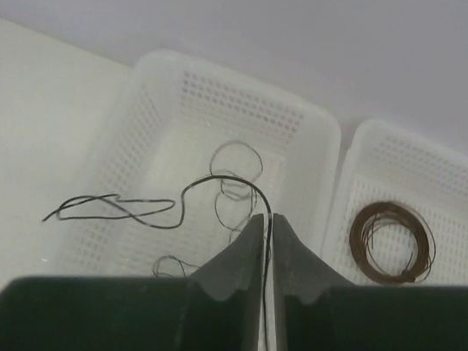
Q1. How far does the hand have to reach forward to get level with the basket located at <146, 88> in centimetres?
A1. 26.6 cm

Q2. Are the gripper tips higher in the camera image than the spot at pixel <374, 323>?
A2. yes

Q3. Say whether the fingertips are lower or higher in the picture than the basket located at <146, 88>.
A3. lower

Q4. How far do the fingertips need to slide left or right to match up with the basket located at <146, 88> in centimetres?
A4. left 14.5 cm

